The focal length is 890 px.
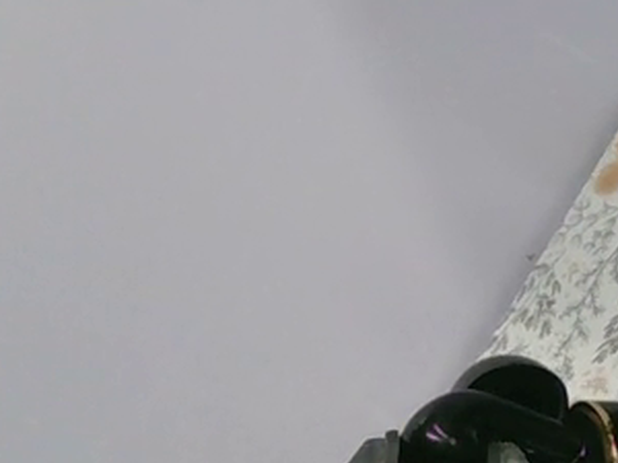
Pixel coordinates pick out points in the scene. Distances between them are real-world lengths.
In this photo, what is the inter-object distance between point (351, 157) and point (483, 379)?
57.2 centimetres

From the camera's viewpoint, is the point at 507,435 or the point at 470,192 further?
the point at 470,192

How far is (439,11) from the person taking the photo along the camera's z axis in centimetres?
73.7

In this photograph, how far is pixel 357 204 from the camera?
728 mm

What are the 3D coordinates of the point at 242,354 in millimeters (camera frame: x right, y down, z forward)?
(-50, 97, 702)

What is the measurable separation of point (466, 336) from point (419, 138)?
183mm

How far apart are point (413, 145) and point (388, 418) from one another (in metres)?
0.232

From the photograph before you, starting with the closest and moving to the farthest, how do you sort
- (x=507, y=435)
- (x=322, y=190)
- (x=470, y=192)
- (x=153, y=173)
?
(x=507, y=435)
(x=153, y=173)
(x=322, y=190)
(x=470, y=192)

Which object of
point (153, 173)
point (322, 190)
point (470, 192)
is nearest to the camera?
point (153, 173)

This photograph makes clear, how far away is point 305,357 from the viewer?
724 mm

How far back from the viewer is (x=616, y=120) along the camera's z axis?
82.6 centimetres

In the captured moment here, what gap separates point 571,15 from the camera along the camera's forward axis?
78.9cm

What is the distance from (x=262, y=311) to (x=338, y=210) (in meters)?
0.101

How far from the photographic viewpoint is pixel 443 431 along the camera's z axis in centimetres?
13.9

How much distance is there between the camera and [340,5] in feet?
2.305

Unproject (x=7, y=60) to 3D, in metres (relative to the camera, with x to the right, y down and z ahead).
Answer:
(-0.188, -0.106, 0.619)

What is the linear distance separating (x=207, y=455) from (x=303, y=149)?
9.86 inches

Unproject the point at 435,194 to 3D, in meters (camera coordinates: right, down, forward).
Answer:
(0.109, -0.031, 0.755)

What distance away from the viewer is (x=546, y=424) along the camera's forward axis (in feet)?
0.462

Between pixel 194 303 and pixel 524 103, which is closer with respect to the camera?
pixel 194 303

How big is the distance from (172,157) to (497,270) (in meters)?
0.306

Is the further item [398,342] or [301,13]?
[398,342]

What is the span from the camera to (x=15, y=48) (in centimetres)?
62.0
